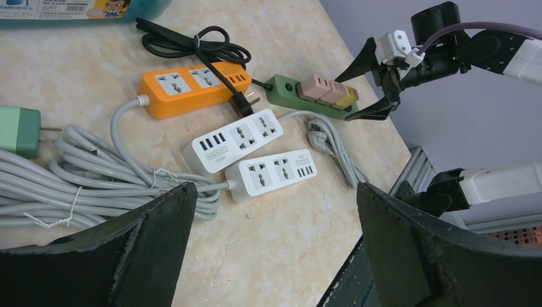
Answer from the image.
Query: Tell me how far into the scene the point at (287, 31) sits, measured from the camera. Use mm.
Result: It's 619 millimeters away.
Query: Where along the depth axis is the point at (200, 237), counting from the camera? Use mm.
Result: Around 327 millimeters.
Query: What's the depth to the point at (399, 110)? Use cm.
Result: Roughly 86.0 centimeters.
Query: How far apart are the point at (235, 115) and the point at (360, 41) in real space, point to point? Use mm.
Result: I get 598 millimeters.
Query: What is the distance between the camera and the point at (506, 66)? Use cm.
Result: Close to 41.3 centimeters.
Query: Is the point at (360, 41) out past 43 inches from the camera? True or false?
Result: false
